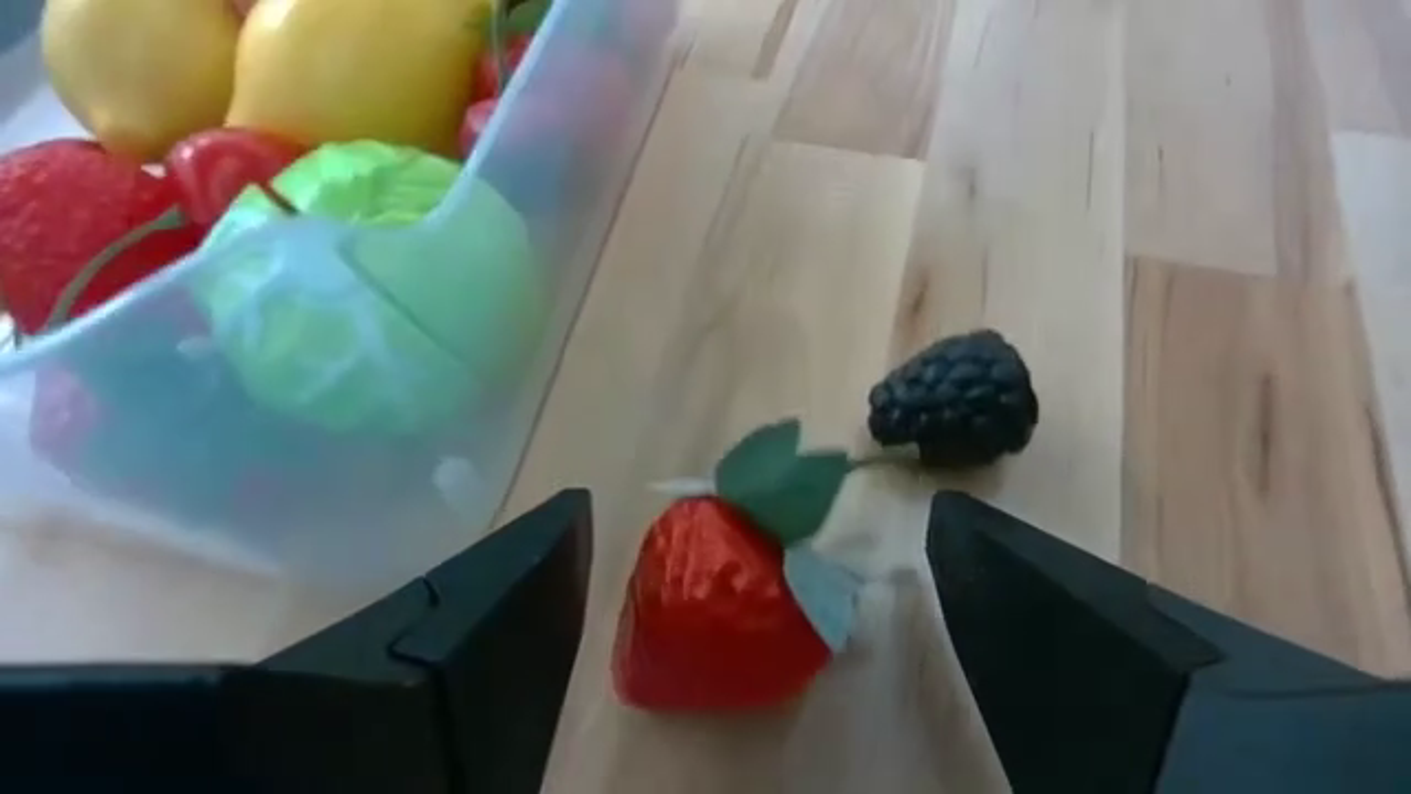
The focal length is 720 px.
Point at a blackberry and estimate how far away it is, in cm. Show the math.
Position in the image: (951, 398)
Opposite edges: (869, 400), (1037, 400)
Size in the image = 1037 - 869 = 168 px
Actual size ~ 2.7 cm
Distance from the camera = focal length * actual size / size in the image = 720 * 2.7 / 168 = 11.6 cm
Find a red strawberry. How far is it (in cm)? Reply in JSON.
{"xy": [711, 605], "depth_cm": 9.2}
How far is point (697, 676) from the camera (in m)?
0.10
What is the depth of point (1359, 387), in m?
0.13
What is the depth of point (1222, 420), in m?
0.13
